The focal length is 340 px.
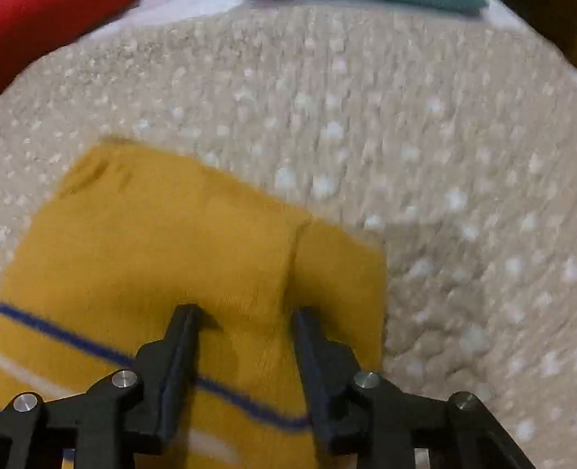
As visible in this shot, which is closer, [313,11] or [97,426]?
[97,426]

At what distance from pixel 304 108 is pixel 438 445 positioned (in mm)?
265

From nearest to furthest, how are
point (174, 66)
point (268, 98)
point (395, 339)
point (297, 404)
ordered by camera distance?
1. point (297, 404)
2. point (395, 339)
3. point (268, 98)
4. point (174, 66)

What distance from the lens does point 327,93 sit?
287 mm

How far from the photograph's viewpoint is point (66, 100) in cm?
34.1

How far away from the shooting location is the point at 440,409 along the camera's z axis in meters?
0.073

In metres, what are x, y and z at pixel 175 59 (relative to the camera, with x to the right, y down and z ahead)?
(-0.133, -0.215, 0.358)

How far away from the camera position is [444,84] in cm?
28.7

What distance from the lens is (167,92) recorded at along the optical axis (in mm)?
322

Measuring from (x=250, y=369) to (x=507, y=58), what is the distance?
0.449 meters

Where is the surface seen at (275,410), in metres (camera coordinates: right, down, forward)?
(-0.003, 0.055, 0.096)

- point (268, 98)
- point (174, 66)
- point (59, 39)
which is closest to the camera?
point (268, 98)

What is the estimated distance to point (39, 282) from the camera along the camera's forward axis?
11.4cm

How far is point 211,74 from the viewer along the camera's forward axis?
12.99 inches

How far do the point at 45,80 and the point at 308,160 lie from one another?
0.430 metres

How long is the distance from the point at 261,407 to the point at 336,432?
0.036 meters

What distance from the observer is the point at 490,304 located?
6.64 inches

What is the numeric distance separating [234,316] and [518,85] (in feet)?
1.242

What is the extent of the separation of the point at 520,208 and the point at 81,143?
394 mm

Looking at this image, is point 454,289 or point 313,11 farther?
point 313,11

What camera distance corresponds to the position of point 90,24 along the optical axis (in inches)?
18.53

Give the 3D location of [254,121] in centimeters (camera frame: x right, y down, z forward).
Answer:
(-2.7, -9.4, 27.2)
